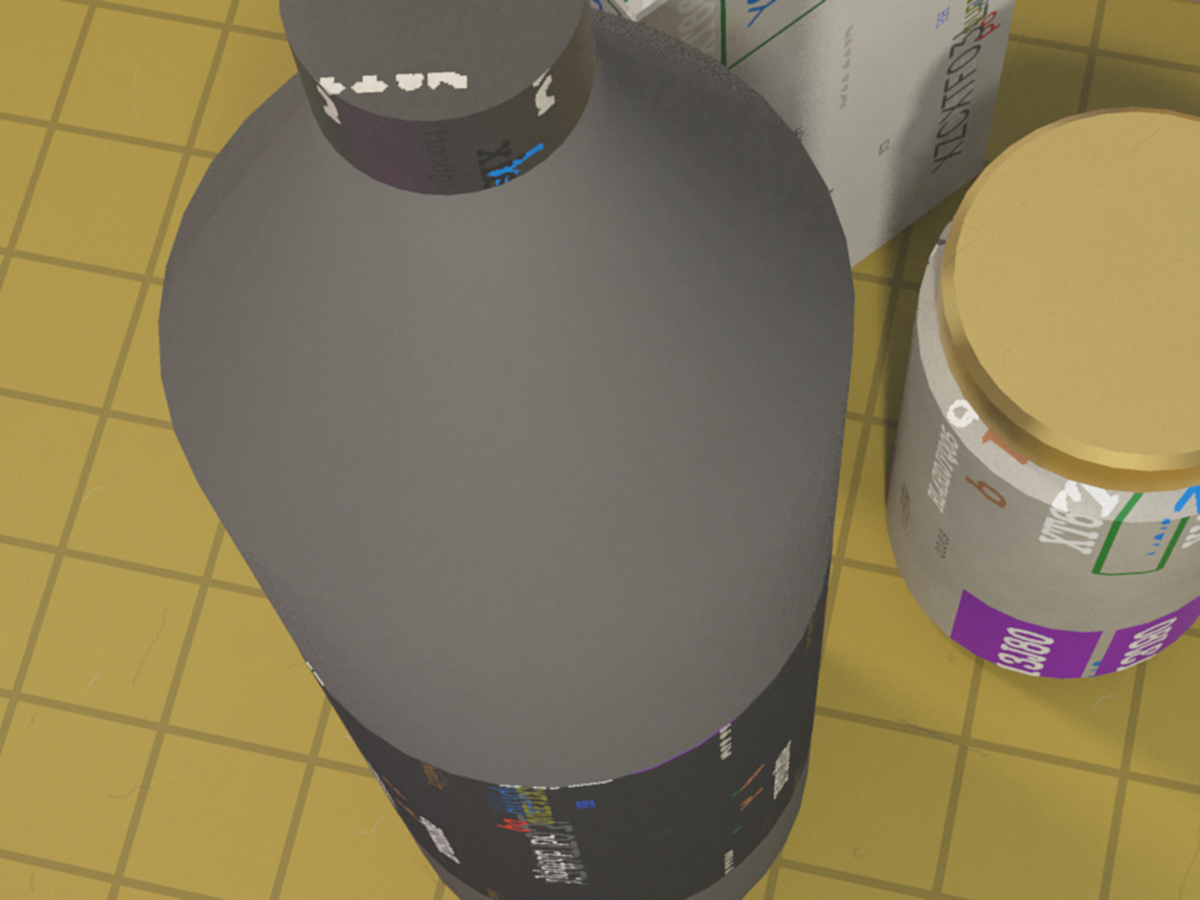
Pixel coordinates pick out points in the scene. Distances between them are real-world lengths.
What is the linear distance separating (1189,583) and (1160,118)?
0.09 m

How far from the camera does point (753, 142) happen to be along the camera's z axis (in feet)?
0.99

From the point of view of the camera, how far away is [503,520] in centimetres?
28.7

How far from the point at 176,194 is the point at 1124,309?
25.0cm

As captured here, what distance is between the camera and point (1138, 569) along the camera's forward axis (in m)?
0.46

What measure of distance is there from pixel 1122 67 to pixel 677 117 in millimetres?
327

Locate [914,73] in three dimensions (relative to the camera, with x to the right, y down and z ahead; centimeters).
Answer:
(6.2, -7.5, 49.9)

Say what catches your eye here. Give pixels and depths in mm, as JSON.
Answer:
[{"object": "bottle", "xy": [530, 430], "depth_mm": 279}]

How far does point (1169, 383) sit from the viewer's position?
41.9 centimetres

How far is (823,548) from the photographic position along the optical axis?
1.174 feet

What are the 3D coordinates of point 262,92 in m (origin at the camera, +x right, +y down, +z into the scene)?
(-0.080, -0.084, 0.593)

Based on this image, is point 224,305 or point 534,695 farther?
point 534,695

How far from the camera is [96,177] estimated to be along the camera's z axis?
0.59 metres

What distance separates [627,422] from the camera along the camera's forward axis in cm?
28.2

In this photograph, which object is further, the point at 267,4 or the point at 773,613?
the point at 267,4

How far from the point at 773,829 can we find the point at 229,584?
138mm

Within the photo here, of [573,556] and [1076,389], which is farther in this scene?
[1076,389]

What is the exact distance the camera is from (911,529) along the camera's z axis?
1.664ft
